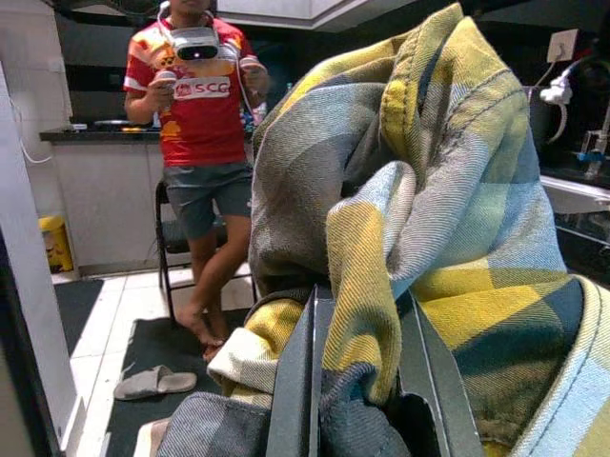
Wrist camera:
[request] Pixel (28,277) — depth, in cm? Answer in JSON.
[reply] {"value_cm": 87.1}
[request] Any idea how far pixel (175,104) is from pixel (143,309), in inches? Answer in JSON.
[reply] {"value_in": 34.2}
